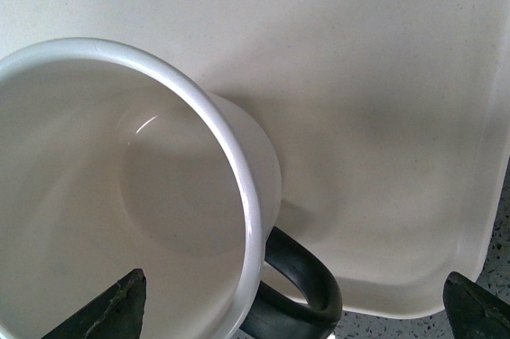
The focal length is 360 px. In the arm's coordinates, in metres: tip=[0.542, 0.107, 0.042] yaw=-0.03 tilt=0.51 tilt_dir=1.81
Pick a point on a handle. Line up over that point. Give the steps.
Handle: pixel (294, 327)
Spot straight below the gripper: (300, 252)
Offset right in the image ≈ 0.000 m
Offset up in the image ≈ -0.016 m
Image right, in the arm's axes = (cos(yaw), sin(yaw)) = (cos(-0.03), sin(-0.03)) = (1.000, -0.030)
Image up, in the arm's axes = (-sin(yaw), cos(yaw)) = (0.030, 1.000)
Move = offset right × image right + offset up × image up = 0.000 × (1.000, -0.030) + (-0.016) × (0.030, 1.000) = (0.000, -0.016) m
New position = tip + move = (0.542, 0.107) + (0.000, -0.016) = (0.542, 0.091) m
Length of the move = √(0.000² + (-0.016)²) = 0.016 m
Lined up before moving (within 0.02 m)? 0.016 < 0.02, so yes
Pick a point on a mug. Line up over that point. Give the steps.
Mug: pixel (115, 169)
Spot straight below the gripper: (300, 252)
Offset right in the image ≈ -0.092 m
Offset up in the image ≈ 0.033 m
Image right, in the arm's axes = (cos(yaw), sin(yaw)) = (cos(-0.03), sin(-0.03)) = (1.000, -0.030)
Image up, in the arm's axes = (-sin(yaw), cos(yaw)) = (0.030, 1.000)
Move = offset right × image right + offset up × image up = -0.092 × (1.000, -0.030) + 0.033 × (0.030, 1.000) = (-0.091, 0.036) m
New position = tip + move = (0.542, 0.107) + (-0.091, 0.036) = (0.451, 0.143) m
Length of the move = √((-0.091)² + 0.036²) = 0.098 m
Lined up before moving (within 0.02 m)? 0.098 ≥ 0.02, so no
